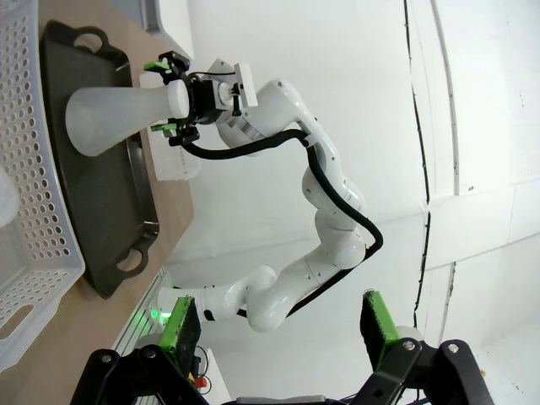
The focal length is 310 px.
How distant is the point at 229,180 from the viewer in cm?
163.5

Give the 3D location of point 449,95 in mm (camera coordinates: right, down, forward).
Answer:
(971, -601, 1383)

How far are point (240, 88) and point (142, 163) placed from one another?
25.8 centimetres

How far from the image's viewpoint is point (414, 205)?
1.565 meters

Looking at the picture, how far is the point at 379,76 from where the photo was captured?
1.372m

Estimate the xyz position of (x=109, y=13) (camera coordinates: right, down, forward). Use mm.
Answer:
(-339, -409, 489)

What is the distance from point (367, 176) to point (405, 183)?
0.725ft

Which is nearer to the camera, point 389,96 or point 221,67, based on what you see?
point 221,67

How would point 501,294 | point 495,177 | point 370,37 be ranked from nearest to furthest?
point 370,37 → point 495,177 → point 501,294

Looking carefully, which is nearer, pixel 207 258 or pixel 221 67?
pixel 221 67

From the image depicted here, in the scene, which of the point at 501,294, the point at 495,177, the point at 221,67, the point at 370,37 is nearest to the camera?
the point at 221,67

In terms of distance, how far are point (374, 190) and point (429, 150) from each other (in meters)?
0.378

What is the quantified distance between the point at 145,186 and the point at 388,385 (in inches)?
23.80

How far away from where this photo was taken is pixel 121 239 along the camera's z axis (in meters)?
0.485

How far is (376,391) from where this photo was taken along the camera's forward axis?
0.073m

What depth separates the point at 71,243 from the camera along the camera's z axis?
25.5 centimetres

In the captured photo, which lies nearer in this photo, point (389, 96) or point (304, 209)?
point (389, 96)

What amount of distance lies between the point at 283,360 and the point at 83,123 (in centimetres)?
199.9

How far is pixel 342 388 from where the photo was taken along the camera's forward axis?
2.011m

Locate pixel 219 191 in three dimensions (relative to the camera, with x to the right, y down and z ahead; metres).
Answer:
(-0.273, -0.086, 1.655)

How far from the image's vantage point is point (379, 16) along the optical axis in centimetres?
127.5

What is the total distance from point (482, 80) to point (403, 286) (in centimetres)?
132.5

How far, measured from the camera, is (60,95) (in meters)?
0.334
